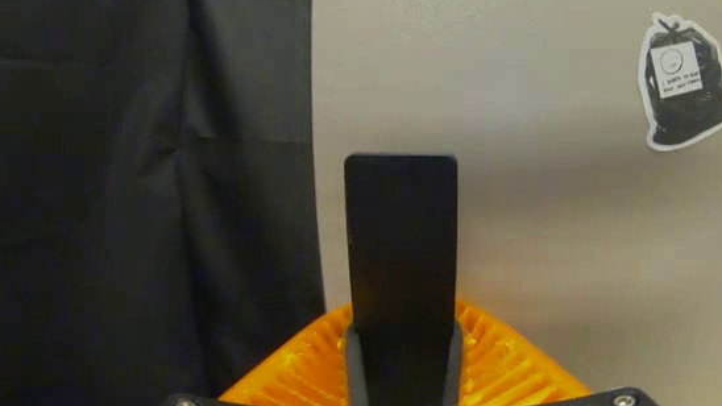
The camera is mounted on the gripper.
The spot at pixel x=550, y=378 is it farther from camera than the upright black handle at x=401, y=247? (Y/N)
N
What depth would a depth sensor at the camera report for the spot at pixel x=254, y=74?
102.6 cm
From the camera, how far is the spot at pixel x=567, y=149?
15.2 cm
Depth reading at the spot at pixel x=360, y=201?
12.4 cm
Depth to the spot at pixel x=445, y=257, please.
12.4 cm
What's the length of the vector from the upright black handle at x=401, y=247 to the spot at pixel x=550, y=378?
6.0 cm
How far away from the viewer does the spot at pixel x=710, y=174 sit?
13.7 cm
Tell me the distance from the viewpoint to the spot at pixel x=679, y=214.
14.5 cm
